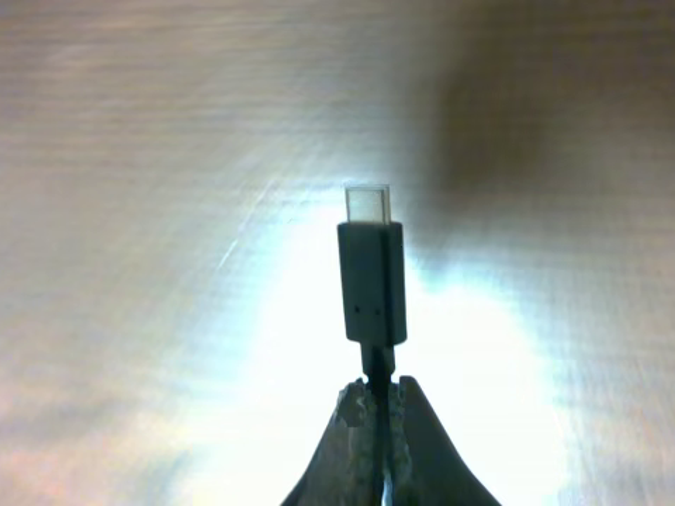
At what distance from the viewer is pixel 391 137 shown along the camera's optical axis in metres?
0.123

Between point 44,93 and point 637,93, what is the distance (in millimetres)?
170

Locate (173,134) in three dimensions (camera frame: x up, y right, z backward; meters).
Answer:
(0.036, -0.049, -0.140)

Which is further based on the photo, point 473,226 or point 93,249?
point 93,249

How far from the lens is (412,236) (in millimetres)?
130

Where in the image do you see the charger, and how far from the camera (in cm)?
[373, 281], 9.0 cm

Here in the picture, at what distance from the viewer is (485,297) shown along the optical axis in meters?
0.129

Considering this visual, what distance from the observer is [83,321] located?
173mm

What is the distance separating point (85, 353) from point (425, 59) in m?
0.160

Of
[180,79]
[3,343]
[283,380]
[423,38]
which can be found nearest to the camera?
[423,38]

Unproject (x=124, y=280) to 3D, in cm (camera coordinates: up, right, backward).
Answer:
(-0.9, -7.3, -16.2)

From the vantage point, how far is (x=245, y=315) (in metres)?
0.153

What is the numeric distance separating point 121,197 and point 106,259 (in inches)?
0.96

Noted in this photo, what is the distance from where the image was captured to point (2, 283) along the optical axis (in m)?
0.178

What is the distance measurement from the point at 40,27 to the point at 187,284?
88mm

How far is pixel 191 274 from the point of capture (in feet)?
0.505

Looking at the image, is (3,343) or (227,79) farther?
(3,343)

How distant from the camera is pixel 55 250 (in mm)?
166
